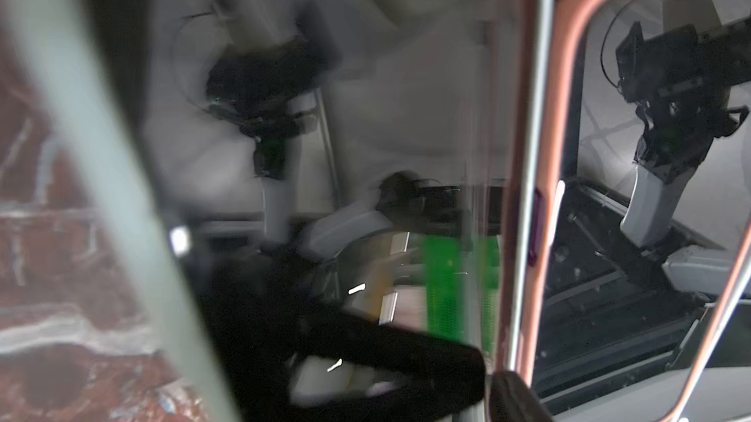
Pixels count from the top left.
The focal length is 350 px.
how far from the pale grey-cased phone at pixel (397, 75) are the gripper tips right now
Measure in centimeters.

7.7

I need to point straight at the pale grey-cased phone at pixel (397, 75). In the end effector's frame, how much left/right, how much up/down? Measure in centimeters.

left by 0.2 and up by 7.6

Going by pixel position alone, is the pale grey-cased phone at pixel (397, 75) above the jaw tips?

yes

